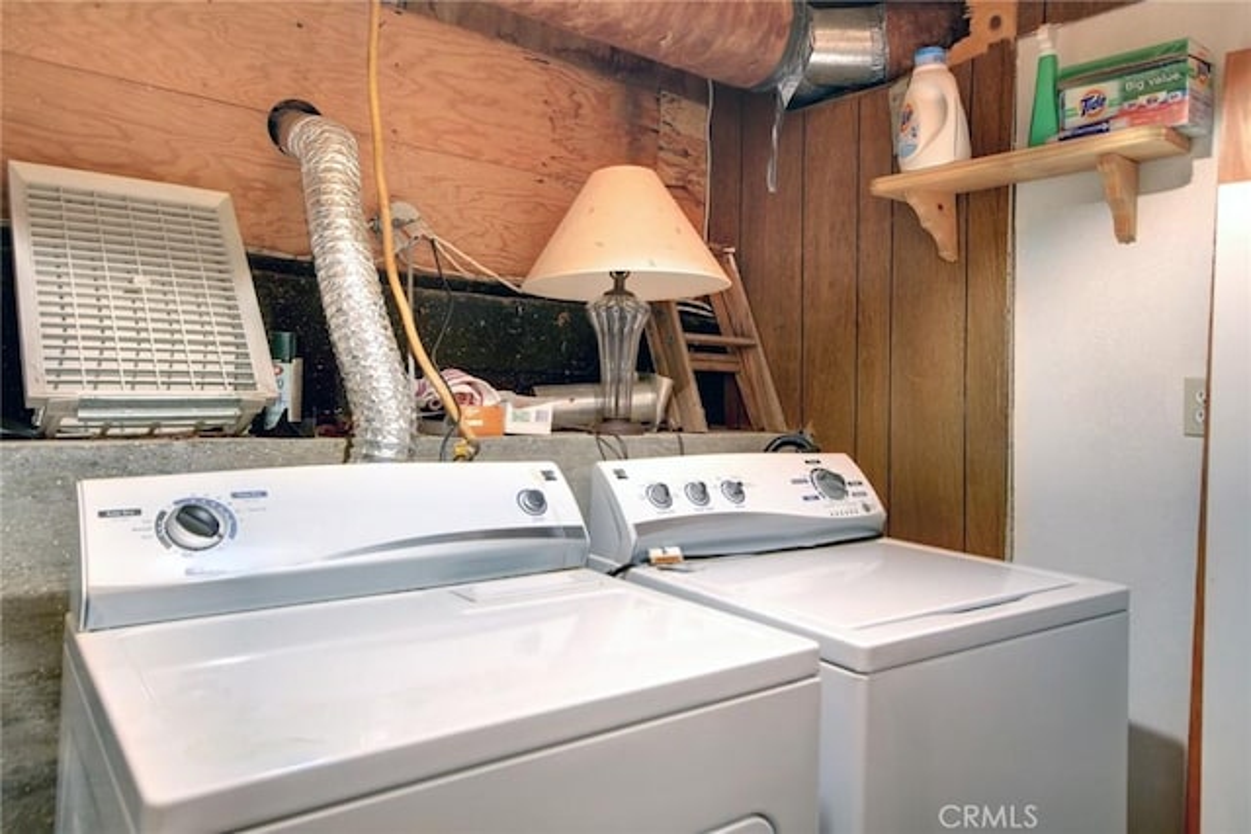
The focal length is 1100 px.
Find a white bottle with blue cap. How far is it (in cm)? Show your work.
Pixel: (931, 116)
Edges: (931, 166), (933, 47)
Size in the image = sqrt((933 - 931)^2 + (166 - 47)^2) = 119 px
True size ≈ 25.2 cm
Distance = focal length * true size / size in the image = 1100 * 25.2 / 119 = 232.9 cm
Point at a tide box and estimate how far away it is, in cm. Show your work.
Pixel: (1140, 88)
Edges: (1060, 96), (1210, 83)
Size in the image = sqrt((1210 - 1060)^2 + (96 - 83)^2) = 151 px
True size ≈ 28.0 cm
Distance = focal length * true size / size in the image = 1100 * 28.0 / 151 = 204.0 cm
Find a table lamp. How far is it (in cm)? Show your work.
Pixel: (624, 272)
Edges: (610, 432), (632, 166)
Size in the image = sqrt((632 - 610)^2 + (432 - 166)^2) = 267 px
True size ≈ 53.5 cm
Distance = focal length * true size / size in the image = 1100 * 53.5 / 267 = 220.4 cm
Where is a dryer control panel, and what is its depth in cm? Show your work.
Pixel: (313, 536)
Edges: (79, 559), (579, 512)
Size in the image = sqrt((579 - 79)^2 + (559 - 512)^2) = 502 px
True size ≈ 73.7 cm
Distance = focal length * true size / size in the image = 1100 * 73.7 / 502 = 161.5 cm
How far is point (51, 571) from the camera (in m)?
1.607
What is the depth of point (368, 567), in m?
1.635
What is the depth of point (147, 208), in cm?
190.9
